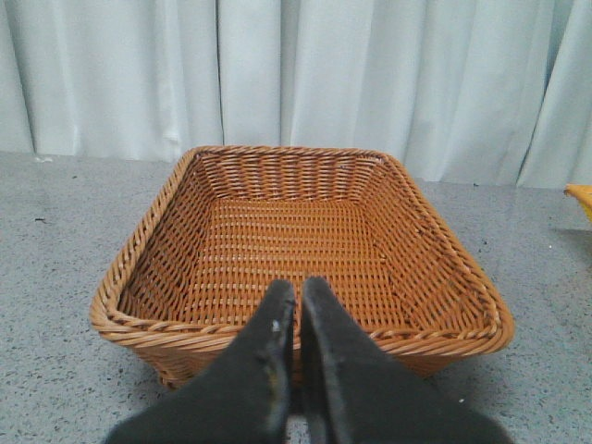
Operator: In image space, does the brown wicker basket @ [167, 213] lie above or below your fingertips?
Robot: above
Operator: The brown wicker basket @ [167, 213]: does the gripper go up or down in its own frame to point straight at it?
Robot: down
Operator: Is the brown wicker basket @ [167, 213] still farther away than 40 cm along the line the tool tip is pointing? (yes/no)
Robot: no
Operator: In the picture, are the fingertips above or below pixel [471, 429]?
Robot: above
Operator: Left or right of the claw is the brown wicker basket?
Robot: left
